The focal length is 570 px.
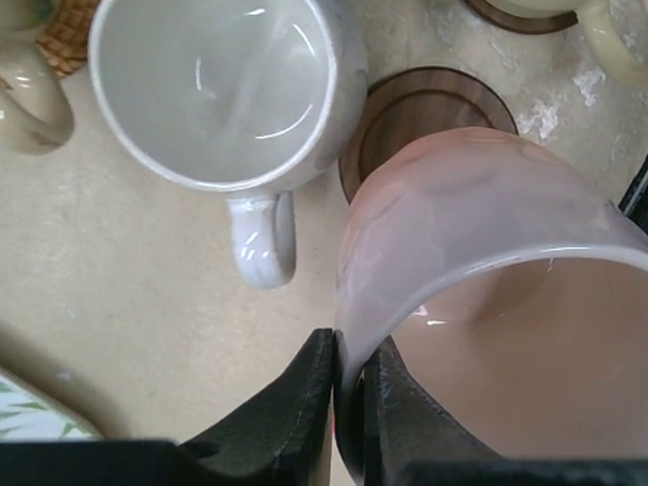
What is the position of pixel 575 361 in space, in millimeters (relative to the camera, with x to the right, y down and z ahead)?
(77, 36, 166)

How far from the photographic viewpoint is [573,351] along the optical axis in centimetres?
17.0

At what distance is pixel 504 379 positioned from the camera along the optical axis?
0.18 m

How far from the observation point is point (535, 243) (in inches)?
3.97

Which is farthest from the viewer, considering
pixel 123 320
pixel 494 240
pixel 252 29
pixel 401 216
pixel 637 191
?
pixel 123 320

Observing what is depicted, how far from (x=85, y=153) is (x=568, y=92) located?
0.781 feet

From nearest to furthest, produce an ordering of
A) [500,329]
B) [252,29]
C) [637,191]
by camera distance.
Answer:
[500,329], [252,29], [637,191]

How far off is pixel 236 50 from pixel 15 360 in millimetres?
205

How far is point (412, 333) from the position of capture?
0.20 metres

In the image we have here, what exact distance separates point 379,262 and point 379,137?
0.515 feet

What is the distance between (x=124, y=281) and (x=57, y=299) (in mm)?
37

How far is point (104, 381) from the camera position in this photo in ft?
1.06

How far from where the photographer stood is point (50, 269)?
30.5cm

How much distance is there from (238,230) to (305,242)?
3.54 inches

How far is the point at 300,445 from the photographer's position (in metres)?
0.07

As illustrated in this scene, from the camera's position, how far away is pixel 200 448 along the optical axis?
0.07m

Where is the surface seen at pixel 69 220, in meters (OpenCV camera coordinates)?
(-0.127, -0.011, 0.297)

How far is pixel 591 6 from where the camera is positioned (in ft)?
0.71

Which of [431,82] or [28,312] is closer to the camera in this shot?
[431,82]

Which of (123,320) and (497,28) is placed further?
(123,320)

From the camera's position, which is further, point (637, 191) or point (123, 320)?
point (123, 320)

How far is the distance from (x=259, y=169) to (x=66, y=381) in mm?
182

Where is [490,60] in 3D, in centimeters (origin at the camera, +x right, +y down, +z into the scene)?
(8.0, -8.8, 26.5)
